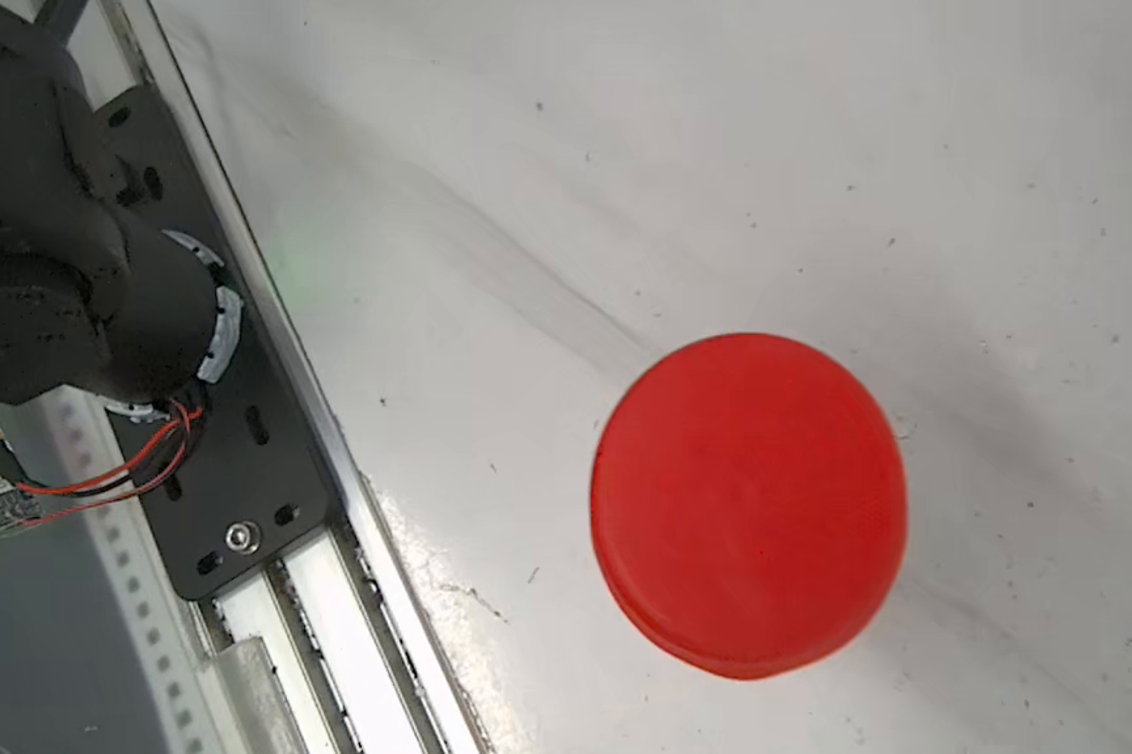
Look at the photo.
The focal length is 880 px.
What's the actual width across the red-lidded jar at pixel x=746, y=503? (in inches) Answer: Around 2.5 inches.
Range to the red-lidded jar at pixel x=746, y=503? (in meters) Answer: Around 0.179 meters.
